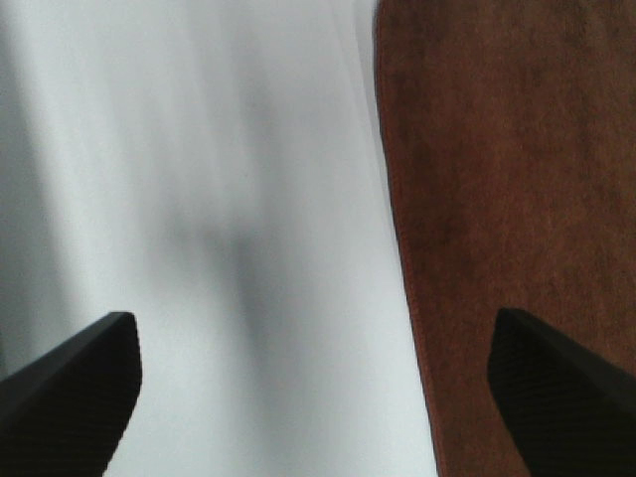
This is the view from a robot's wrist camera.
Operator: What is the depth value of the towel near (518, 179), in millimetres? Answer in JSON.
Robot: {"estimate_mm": 238}
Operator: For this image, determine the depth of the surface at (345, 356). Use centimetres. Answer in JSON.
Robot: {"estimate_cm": 23.6}
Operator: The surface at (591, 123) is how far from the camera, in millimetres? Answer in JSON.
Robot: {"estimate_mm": 239}
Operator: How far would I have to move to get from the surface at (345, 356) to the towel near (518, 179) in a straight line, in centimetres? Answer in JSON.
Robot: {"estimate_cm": 11.9}
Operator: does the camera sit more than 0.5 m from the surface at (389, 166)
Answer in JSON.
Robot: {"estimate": false}
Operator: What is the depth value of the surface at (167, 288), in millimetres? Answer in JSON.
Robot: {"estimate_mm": 225}
